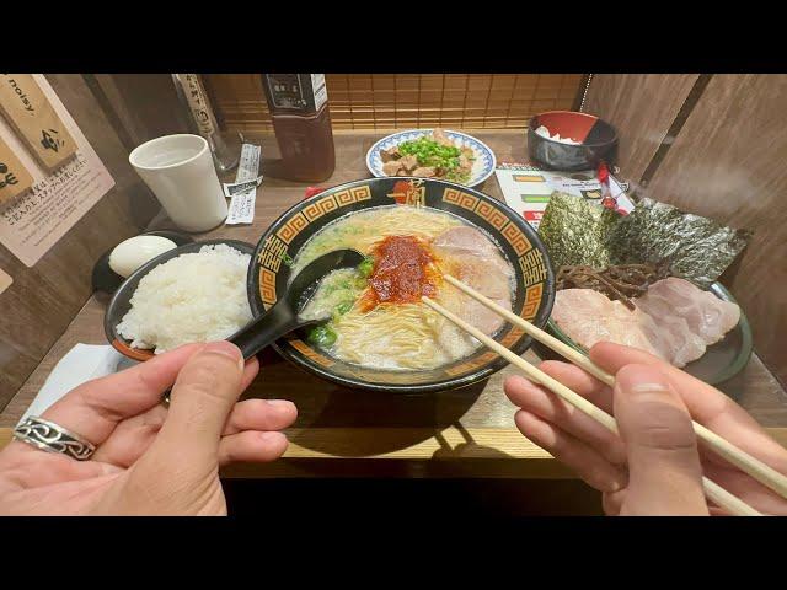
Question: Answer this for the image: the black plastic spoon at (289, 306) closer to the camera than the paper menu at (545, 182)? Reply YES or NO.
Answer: YES

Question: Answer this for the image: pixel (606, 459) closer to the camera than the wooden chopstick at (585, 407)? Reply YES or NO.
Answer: NO

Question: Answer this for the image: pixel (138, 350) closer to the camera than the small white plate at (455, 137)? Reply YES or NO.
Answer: YES

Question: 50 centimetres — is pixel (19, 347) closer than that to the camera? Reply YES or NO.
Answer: YES

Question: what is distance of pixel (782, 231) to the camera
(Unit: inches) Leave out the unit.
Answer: 12.0

